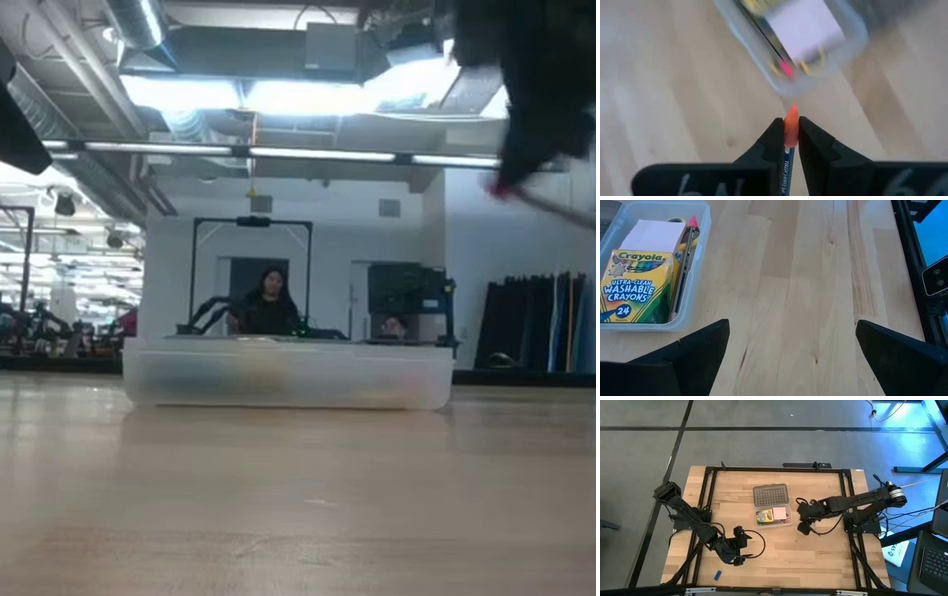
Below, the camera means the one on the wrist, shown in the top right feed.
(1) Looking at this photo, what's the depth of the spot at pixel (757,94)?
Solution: About 0.253 m.
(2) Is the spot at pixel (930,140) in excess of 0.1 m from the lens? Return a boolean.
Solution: True
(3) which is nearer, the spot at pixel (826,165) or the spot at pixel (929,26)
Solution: The spot at pixel (826,165).
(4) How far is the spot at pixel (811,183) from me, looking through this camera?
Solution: About 0.079 m.
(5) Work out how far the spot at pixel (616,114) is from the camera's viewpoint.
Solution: About 0.277 m.
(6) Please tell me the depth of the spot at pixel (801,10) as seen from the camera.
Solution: About 0.233 m.
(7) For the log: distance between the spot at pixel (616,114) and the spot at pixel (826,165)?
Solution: About 0.344 m.
